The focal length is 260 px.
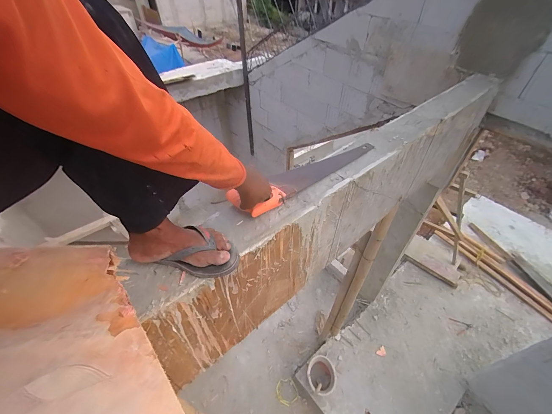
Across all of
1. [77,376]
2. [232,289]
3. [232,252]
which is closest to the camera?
[77,376]

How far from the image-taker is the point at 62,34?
7.75 inches

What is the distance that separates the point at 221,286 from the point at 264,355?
2375 millimetres

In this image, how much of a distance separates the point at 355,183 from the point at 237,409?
2442 mm

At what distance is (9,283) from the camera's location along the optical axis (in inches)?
16.51

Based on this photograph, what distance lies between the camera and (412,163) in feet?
3.293

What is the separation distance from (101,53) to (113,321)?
13.99 inches

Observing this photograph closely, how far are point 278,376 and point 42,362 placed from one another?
100.46 inches

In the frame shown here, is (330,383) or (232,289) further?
(330,383)

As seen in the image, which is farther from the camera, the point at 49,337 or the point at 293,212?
the point at 293,212

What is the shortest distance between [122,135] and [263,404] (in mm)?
2744

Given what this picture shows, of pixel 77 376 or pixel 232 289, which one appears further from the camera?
pixel 232 289

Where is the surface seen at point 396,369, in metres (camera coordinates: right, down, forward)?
(1.089, 1.465, 2.361)

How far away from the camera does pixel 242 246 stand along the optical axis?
1.957 ft

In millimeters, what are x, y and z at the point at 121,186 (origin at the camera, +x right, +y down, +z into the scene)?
(-247, -33, 419)

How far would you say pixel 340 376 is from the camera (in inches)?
93.14

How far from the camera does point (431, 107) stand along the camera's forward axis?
3.379 feet

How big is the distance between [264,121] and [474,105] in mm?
1929

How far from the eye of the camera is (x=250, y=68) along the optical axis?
256.2 centimetres

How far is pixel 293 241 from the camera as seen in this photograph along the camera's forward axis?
27.26 inches

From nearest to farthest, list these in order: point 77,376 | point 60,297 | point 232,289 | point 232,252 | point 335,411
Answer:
point 77,376
point 60,297
point 232,252
point 232,289
point 335,411

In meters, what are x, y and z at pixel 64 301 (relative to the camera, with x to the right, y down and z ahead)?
(-0.331, 0.148, 0.410)

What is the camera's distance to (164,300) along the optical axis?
502 mm
